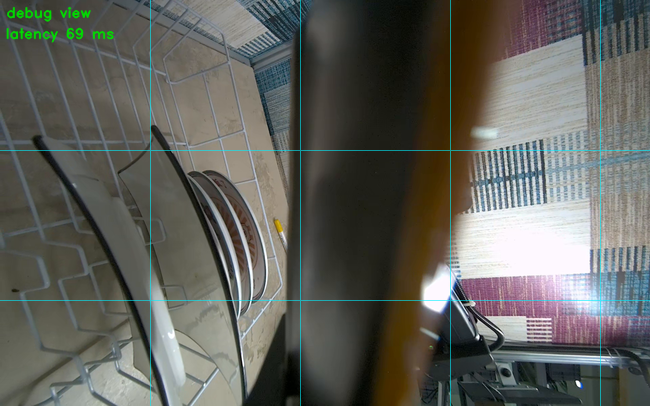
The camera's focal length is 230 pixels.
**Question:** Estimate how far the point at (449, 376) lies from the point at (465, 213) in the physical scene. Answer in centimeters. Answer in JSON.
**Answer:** {"value_cm": 42.2}

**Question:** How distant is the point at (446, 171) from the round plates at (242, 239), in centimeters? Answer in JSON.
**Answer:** {"value_cm": 24.6}

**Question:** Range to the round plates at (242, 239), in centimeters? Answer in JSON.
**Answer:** {"value_cm": 25.8}

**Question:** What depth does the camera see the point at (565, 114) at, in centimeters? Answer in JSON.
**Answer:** {"value_cm": 55.3}

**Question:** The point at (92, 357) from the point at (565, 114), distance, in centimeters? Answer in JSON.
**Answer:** {"value_cm": 98.4}

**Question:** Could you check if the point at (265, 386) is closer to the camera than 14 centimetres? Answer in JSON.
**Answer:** {"value": true}

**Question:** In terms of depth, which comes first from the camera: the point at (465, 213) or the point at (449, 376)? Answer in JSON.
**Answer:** {"value": "point at (449, 376)"}

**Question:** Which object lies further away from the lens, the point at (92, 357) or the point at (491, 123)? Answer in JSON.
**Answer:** {"value": "point at (491, 123)"}

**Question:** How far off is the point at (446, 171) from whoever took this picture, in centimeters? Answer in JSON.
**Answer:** {"value_cm": 4.1}

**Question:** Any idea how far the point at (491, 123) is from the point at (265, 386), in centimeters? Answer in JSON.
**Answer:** {"value_cm": 76.3}

